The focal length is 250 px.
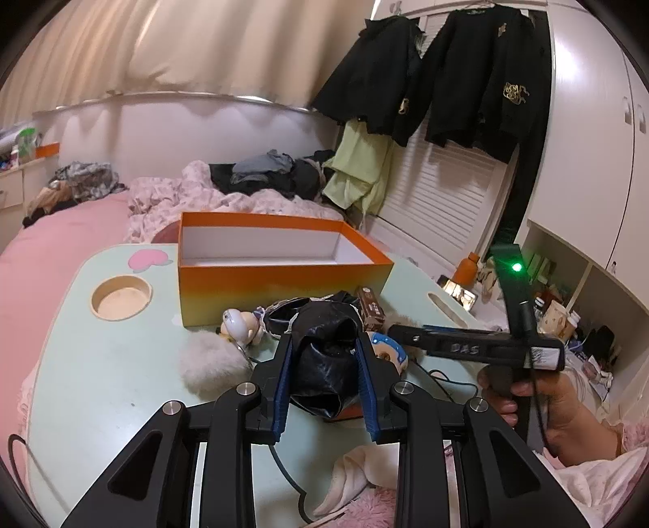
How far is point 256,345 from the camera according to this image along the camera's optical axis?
0.696 feet

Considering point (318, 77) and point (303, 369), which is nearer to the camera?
point (303, 369)

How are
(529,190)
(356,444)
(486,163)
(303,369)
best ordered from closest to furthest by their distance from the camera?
(303,369), (356,444), (529,190), (486,163)

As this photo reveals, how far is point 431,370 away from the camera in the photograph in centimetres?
24.6

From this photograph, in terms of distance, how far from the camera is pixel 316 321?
11.1 centimetres

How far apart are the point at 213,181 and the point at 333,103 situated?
767 millimetres

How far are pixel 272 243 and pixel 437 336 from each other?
0.806 feet

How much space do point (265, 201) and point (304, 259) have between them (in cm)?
72.8

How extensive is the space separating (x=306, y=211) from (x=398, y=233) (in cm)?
43.7

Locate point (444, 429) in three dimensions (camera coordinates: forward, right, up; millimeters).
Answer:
(61, 37, -47)

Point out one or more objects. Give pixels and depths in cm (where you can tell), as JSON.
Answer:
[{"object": "crumpled black bag", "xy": [325, 366], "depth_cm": 9.9}, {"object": "pale green table", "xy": [114, 366]}, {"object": "white fluffy ball", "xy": [211, 362], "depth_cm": 15.5}, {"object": "brown packet", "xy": [371, 311], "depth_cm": 24.3}, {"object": "pink bed", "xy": [61, 236]}, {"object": "open orange box", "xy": [284, 280], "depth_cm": 22.7}]

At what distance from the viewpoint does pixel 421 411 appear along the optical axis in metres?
0.07

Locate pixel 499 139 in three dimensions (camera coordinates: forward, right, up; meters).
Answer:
(0.569, 0.567, 0.447)

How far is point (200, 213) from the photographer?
26.8 centimetres

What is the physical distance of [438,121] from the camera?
709 mm

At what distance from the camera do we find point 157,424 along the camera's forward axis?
53 millimetres

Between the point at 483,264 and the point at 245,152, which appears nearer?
the point at 483,264

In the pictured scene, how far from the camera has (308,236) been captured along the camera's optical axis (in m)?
0.36
